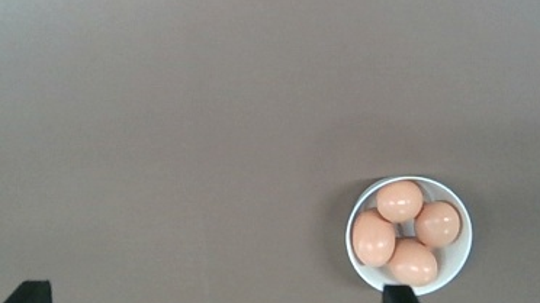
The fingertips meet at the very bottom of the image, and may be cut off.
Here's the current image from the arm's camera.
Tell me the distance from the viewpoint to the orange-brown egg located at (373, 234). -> 20.8 inches.
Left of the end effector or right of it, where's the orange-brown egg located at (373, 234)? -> Right.
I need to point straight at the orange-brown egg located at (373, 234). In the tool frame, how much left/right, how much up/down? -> 4.8 inches to the right, 4.6 inches down.
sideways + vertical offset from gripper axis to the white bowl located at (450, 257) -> 7.8 inches to the right, 5.5 inches down.
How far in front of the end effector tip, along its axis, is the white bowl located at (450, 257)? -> 14.0 inches.
